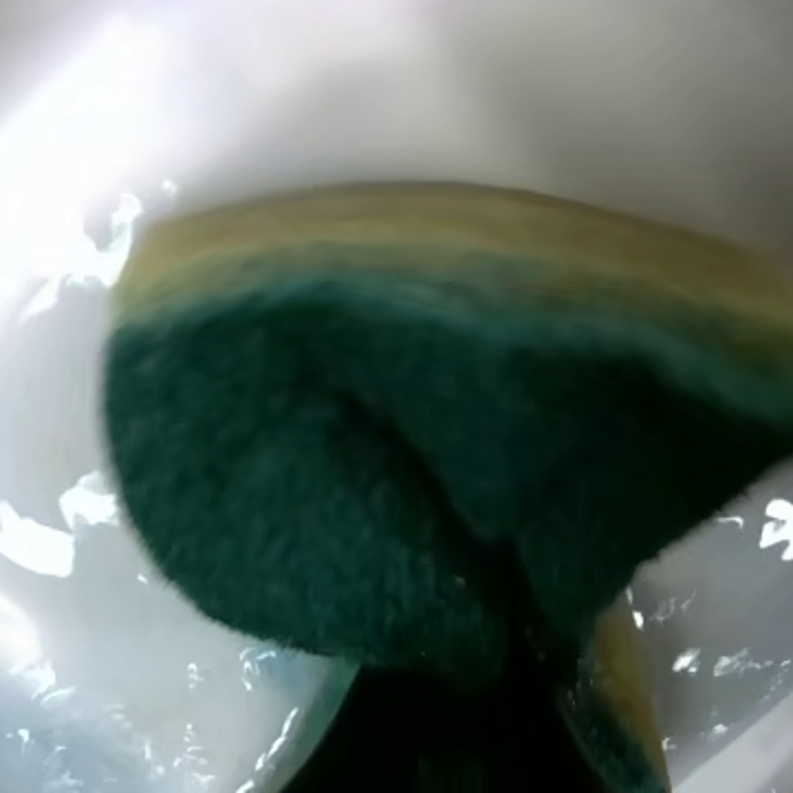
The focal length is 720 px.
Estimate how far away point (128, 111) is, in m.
0.084
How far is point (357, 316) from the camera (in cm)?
9.1
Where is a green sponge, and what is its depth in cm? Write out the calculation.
Position in the image: (457, 382)
Endpoints: (122, 283), (694, 526)
Size in the image = √((694 - 122)² + (526 - 283)²) = 621 px
True size ≈ 8.9 cm
Depth = focal length × true size / size in the image = 720 × 8.9 / 621 = 10.3 cm
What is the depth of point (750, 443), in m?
0.108
